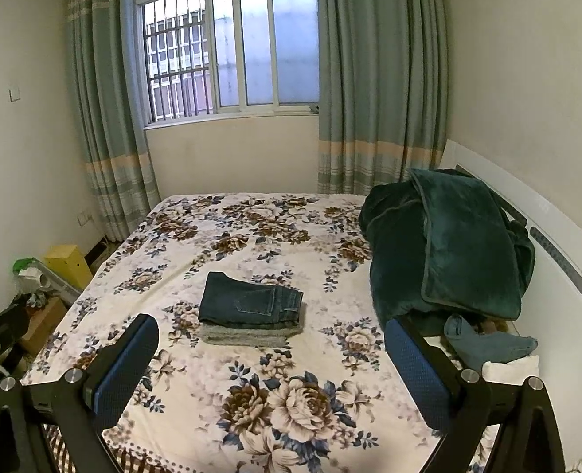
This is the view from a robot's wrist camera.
From where the picture was taken, the surface at (480, 187) is about 92.2 cm away.
The direct distance between the surface at (121, 43) and the surface at (326, 263) works out to 200.2 cm.
Seen from the camera, the surface at (263, 412) lies at a depth of 61.0 cm.
Along the camera's viewing axis, the surface at (302, 120) is 170.6 cm out.
The estimated depth of the surface at (487, 346) from the camera is 58.6 cm.
